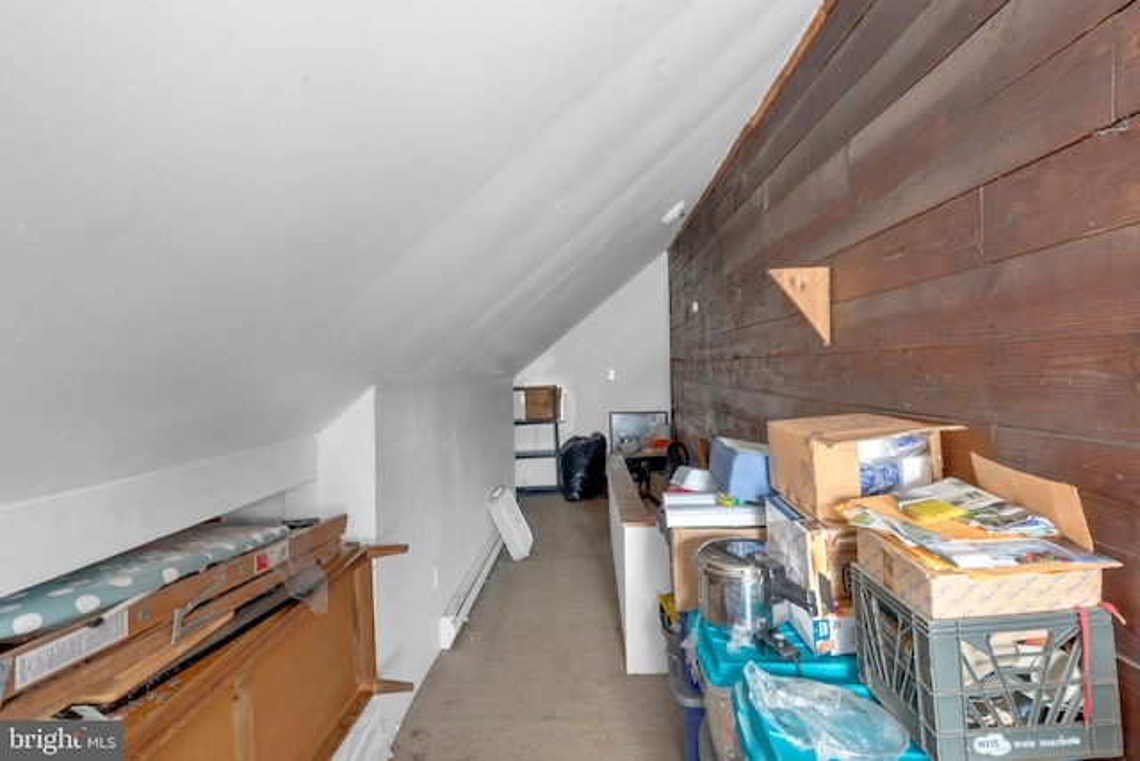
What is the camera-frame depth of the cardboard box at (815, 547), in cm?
100.0
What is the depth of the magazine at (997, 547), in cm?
69.0
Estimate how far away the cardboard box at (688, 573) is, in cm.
149.8
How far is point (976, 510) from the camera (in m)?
0.792
